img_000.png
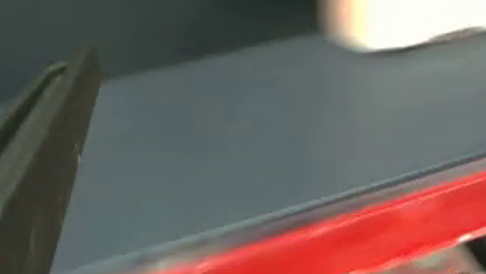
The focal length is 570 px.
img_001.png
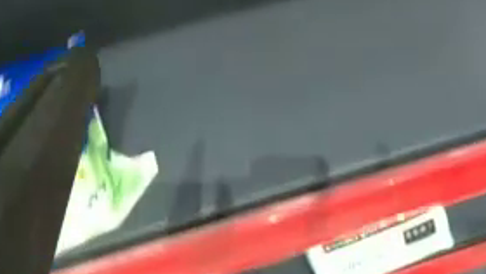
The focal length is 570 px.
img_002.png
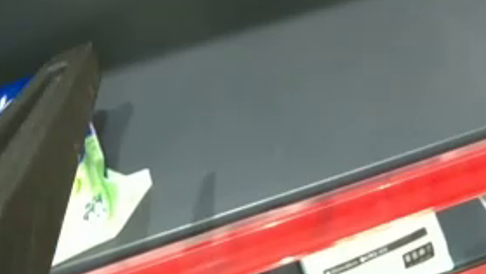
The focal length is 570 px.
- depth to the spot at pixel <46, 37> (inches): 17.6
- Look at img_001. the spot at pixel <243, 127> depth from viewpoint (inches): 14.2
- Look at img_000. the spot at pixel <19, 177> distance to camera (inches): 3.4
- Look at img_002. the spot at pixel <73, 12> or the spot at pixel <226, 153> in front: spot at pixel <226, 153>
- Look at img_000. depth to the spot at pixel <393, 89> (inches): 14.5
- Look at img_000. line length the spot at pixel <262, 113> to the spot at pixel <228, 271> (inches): 4.0
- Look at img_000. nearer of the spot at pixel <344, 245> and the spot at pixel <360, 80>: spot at pixel <344, 245>
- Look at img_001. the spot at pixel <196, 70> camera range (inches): 15.0
